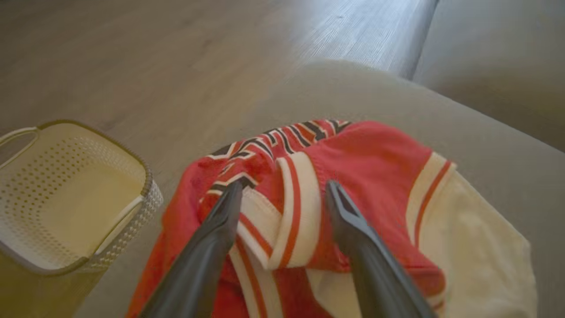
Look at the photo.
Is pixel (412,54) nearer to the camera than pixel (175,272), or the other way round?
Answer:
Pixel (175,272)
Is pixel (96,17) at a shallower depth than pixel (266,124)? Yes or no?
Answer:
No
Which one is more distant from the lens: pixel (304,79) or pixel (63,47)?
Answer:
Pixel (63,47)
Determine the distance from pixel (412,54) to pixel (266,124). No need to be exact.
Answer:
Around 1084mm
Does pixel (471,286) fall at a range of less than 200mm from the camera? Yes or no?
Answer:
Yes
